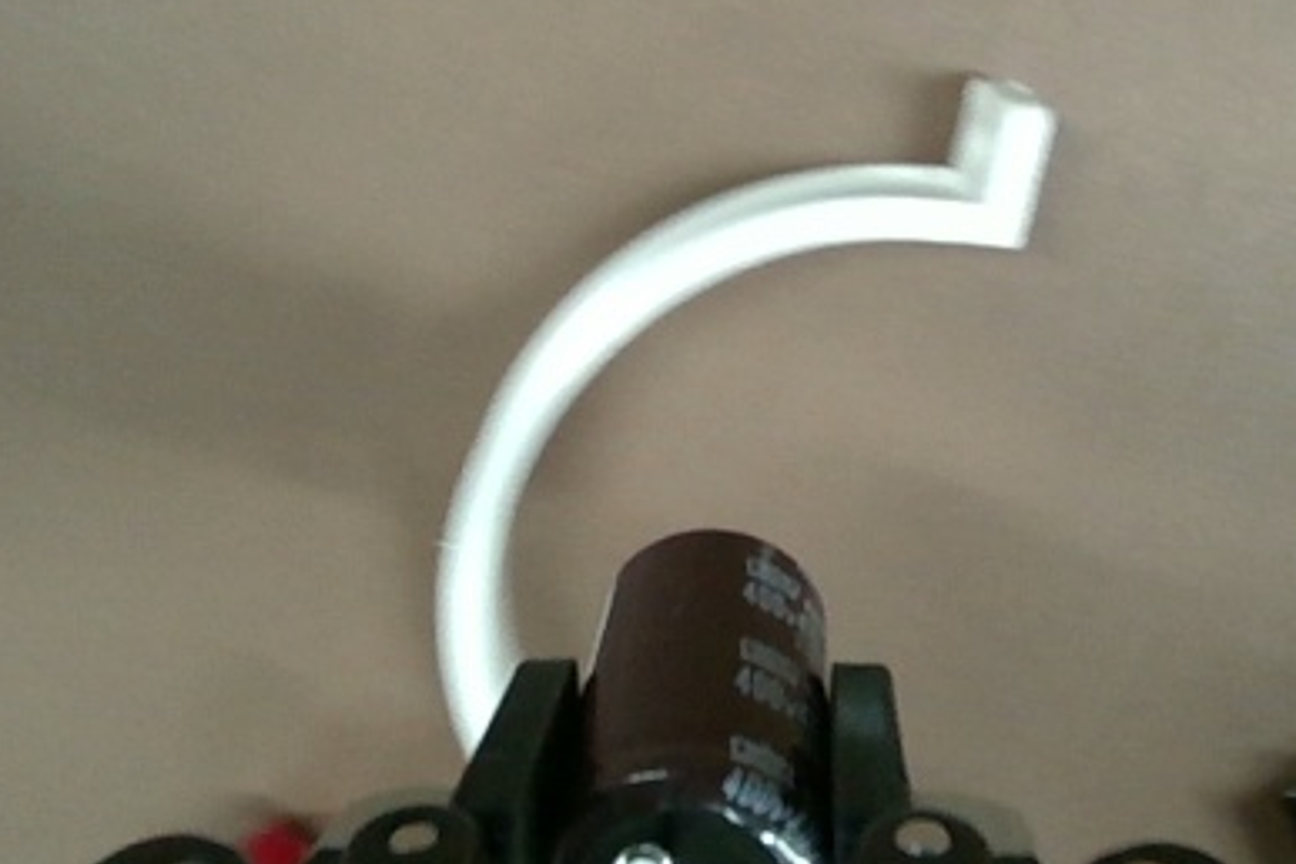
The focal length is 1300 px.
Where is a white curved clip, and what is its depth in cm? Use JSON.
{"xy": [976, 199], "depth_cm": 22.3}
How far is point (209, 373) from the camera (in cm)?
23.9
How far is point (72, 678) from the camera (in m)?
0.25
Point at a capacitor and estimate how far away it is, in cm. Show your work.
Location: (691, 858)
Edges: (588, 742), (824, 773)
Span in pixels = sqrt((824 - 588)**2 + (773 - 742)**2) = 238 px
Actual span ~ 2.5 cm
Depth = focal length * actual span / span in pixels = 1300 * 2.5 / 238 = 13.7 cm
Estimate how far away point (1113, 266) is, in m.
0.25
